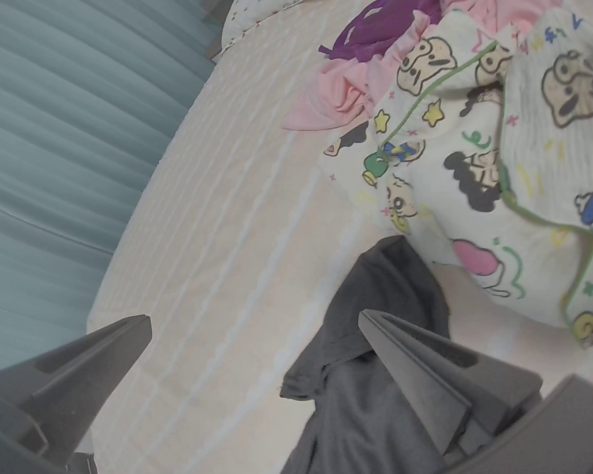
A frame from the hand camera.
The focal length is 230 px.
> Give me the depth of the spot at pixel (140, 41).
Roughly 763 mm.
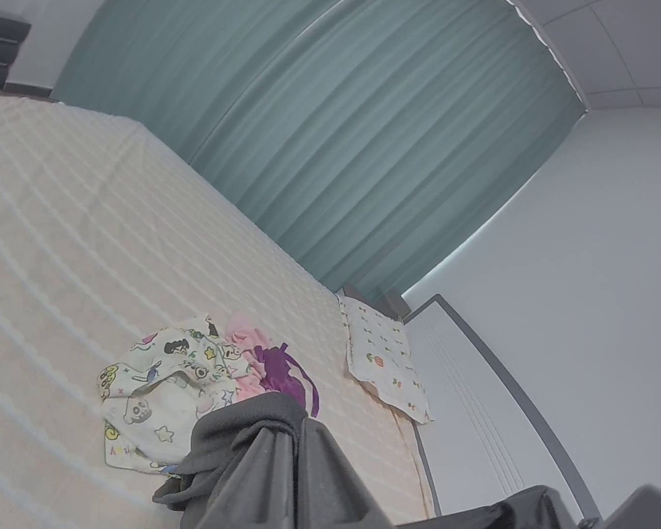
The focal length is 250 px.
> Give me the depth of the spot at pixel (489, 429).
Roughly 699 mm.
